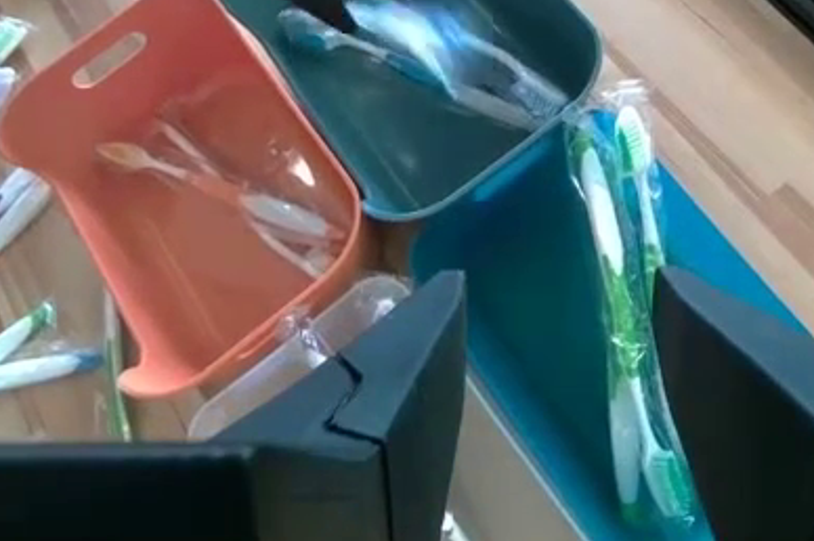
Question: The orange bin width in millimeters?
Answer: 138

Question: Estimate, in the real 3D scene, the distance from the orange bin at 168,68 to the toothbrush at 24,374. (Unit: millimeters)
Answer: 200

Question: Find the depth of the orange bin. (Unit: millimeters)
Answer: 419

